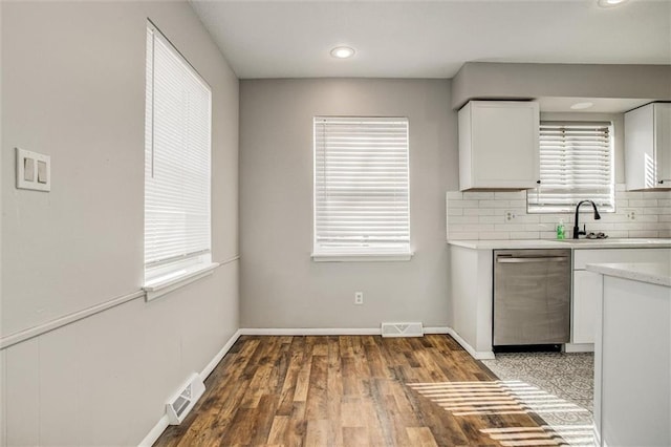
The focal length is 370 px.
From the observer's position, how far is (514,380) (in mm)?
2576

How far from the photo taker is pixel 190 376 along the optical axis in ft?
7.60

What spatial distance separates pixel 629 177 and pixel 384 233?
2552 mm

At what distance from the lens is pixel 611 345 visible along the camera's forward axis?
1522mm

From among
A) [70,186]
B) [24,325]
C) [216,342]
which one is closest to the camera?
[24,325]

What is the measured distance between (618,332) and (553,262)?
1695mm

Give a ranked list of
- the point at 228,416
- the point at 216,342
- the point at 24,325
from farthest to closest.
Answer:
the point at 216,342 > the point at 228,416 > the point at 24,325

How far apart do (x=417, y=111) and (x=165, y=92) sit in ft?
7.90

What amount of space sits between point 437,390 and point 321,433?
0.89 meters

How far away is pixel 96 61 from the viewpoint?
4.68 ft

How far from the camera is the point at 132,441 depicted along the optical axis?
5.46 feet

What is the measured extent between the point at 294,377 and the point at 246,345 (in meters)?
0.86

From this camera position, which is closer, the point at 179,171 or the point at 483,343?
the point at 179,171

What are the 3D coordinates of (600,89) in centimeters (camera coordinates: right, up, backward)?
(238, 120, -330)

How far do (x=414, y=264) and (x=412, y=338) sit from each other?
70 cm

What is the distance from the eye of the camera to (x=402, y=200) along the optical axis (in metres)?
3.68

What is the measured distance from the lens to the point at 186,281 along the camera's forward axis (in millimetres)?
2221

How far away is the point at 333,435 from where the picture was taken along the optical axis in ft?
6.24

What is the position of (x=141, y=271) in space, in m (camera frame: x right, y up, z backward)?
(-0.93, -0.23, -1.76)

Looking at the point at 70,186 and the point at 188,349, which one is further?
the point at 188,349

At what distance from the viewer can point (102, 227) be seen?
146 cm

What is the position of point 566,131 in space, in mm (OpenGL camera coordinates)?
(2377, 943, -3771)
